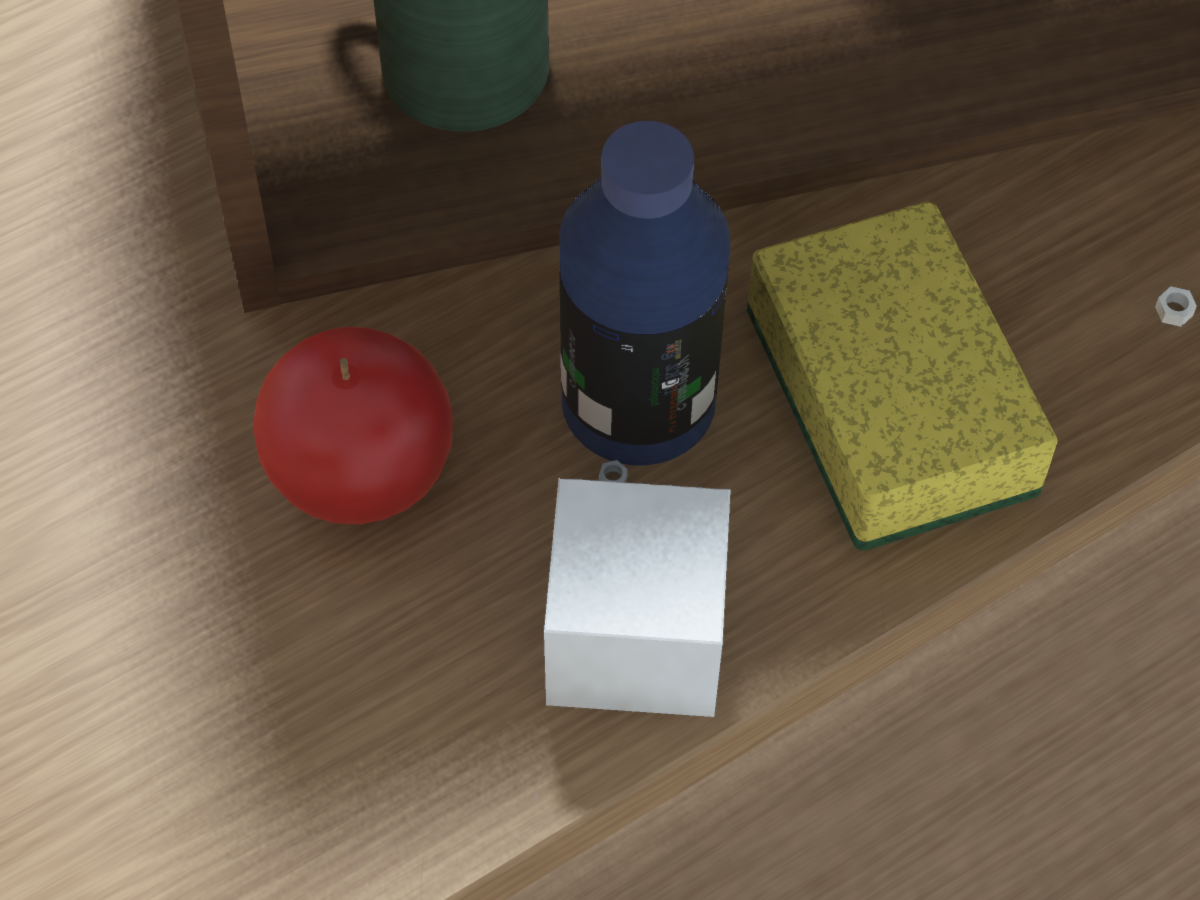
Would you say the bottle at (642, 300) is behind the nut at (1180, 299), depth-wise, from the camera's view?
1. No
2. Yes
1. No
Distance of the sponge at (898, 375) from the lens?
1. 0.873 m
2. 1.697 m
1. 0.873 m
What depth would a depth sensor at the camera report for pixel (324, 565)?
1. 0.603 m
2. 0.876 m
2. 0.876 m
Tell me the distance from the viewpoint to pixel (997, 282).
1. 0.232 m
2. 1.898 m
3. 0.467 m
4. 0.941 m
4. 0.941 m
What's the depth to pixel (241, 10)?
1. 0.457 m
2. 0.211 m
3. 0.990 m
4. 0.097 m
3. 0.990 m
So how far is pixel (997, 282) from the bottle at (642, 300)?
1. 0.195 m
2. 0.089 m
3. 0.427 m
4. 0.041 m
1. 0.195 m
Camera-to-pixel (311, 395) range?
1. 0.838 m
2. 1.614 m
1. 0.838 m
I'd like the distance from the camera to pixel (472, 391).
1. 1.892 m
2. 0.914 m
2. 0.914 m
